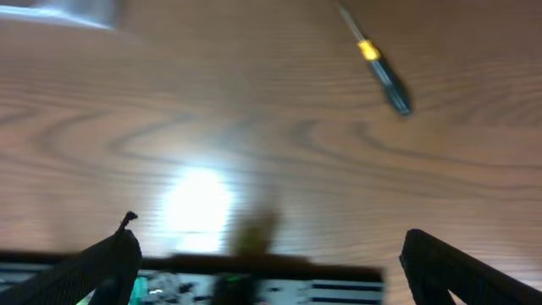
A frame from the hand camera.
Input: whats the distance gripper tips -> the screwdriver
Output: Approx. 27.5 cm
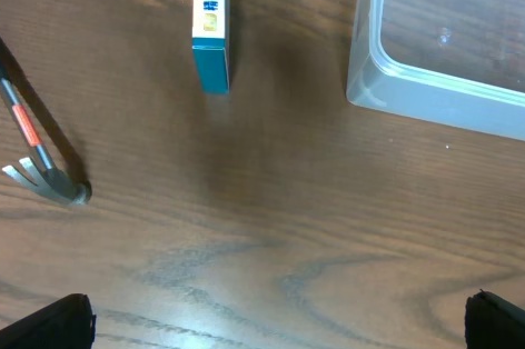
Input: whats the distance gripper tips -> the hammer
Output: Approx. 21.7 cm
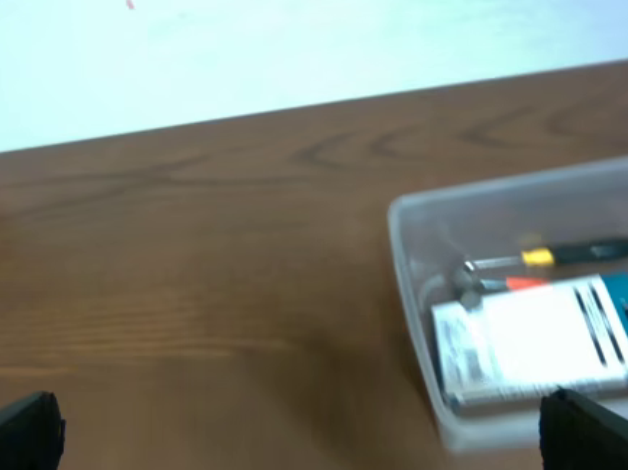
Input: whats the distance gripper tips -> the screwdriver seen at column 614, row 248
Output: Approx. 42.6 cm
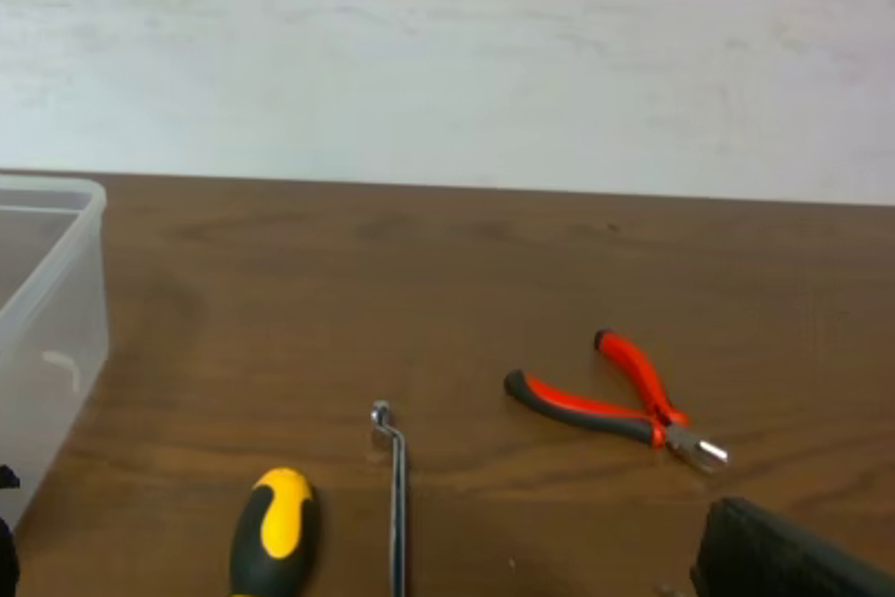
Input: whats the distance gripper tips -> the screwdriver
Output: Approx. 17.7 cm
